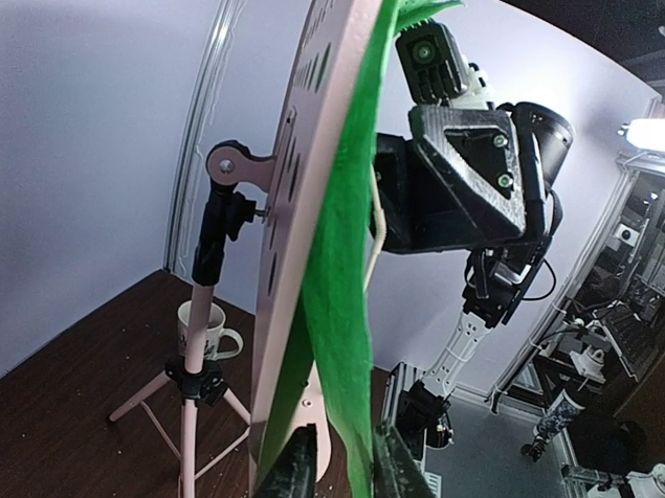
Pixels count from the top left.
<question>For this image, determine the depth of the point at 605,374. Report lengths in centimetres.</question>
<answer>108.4 centimetres</answer>
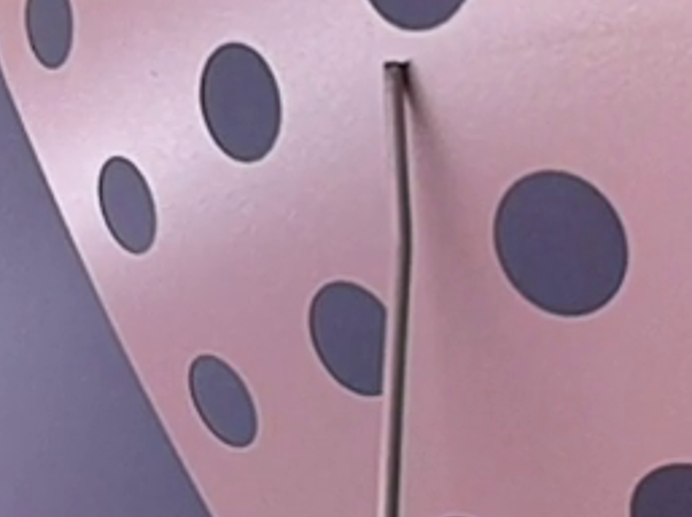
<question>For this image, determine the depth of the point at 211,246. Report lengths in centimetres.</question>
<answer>16.3 centimetres</answer>
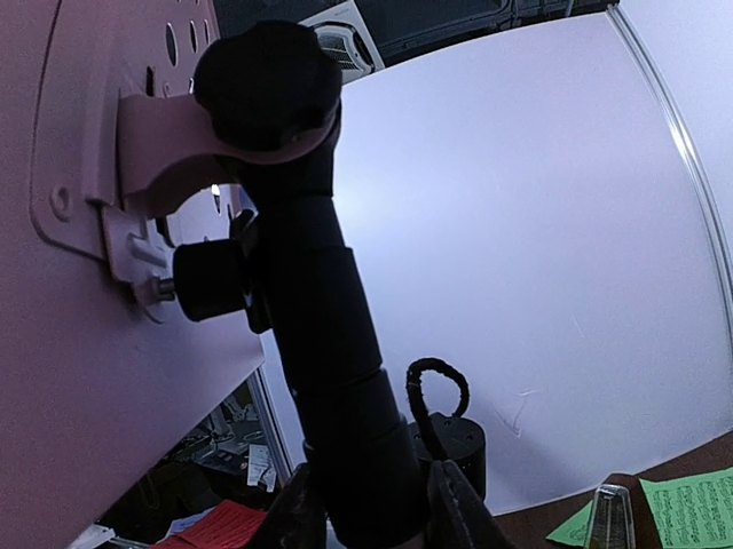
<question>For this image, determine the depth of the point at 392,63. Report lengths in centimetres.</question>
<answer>287.8 centimetres</answer>
